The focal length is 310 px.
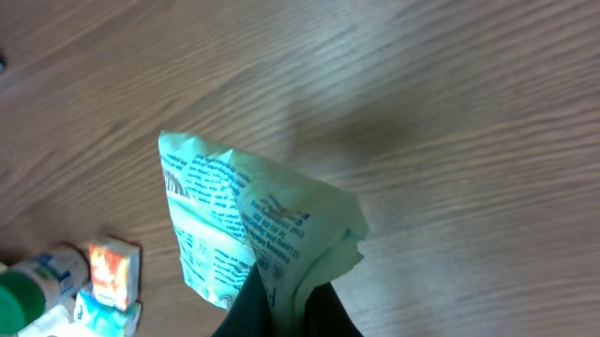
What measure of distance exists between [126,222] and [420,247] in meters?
0.334

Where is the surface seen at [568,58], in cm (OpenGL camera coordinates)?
(21.4, 8.6, -23.8)

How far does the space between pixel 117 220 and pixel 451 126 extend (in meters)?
0.380

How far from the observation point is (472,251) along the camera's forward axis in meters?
0.292

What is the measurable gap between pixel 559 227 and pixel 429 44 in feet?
0.660

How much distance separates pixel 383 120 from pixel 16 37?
39.9 cm

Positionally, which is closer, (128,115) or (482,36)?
(482,36)

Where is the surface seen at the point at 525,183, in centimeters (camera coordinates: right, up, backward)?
(20.2, -1.4, -26.7)

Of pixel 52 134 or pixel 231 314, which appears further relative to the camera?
pixel 52 134

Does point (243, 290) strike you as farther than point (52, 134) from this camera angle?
No

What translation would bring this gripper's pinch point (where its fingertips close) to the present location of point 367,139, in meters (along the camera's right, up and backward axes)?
(0.065, 0.060, -0.189)

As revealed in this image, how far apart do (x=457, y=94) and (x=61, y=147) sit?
0.427 m

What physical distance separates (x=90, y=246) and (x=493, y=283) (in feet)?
1.439

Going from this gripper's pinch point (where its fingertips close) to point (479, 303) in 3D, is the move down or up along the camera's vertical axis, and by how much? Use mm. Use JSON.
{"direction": "down", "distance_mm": 103}

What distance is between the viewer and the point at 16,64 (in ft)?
1.104

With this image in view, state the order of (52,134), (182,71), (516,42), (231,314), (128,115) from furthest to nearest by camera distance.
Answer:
(52,134) → (128,115) → (182,71) → (516,42) → (231,314)

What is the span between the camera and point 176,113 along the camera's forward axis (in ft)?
1.031

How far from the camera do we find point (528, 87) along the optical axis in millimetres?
248

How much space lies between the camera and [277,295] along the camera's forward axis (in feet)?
0.236

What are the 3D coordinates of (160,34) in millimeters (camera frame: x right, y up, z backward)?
(-134, 131, -296)

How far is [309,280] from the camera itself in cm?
7.5

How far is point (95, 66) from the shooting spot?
31.8cm

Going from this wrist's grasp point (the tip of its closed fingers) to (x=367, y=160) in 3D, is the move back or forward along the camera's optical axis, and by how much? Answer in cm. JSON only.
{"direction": "forward", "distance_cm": 19.4}

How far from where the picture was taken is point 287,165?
12.03 inches

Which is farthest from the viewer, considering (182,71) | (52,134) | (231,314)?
(52,134)

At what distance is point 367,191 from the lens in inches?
11.69

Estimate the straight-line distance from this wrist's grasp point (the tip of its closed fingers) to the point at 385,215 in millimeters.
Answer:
223
